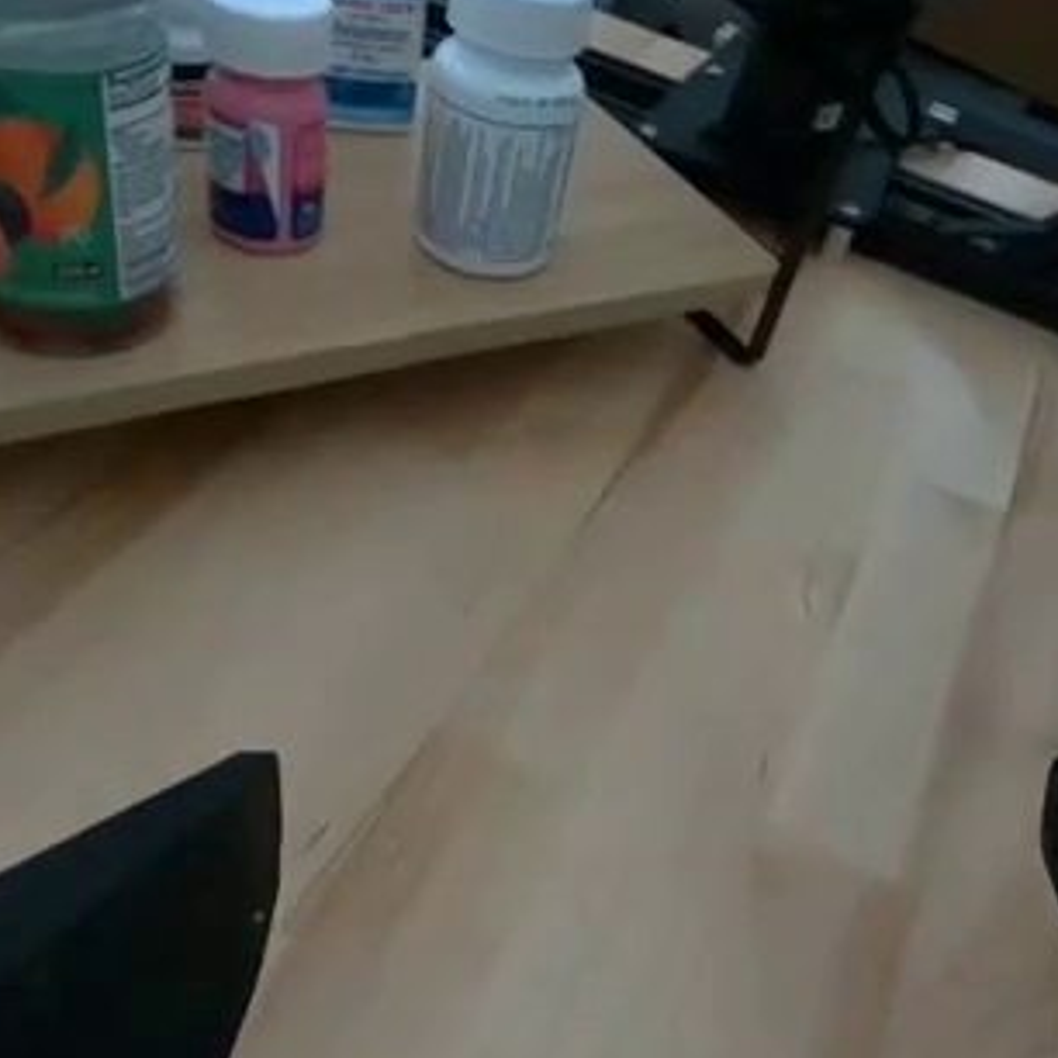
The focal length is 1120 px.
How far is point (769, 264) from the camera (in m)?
0.44
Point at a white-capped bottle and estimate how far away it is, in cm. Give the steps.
Position in the image: (509, 101)
Endpoints: (426, 123), (574, 134)
Size in pixels = sqrt((574 - 426)^2 + (134 - 123)^2) = 148 px
Real size: about 4.8 cm
Depth = focal length * real size / size in pixels = 1120 * 4.8 / 148 = 36.3 cm
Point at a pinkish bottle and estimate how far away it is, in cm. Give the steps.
Position in the image: (264, 101)
Endpoints: (209, 121), (326, 121)
Size in pixels = 326 - 209 = 117 px
Real size: about 3.6 cm
Depth = focal length * real size / size in pixels = 1120 * 3.6 / 117 = 34.5 cm
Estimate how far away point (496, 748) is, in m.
0.32
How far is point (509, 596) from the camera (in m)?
0.36
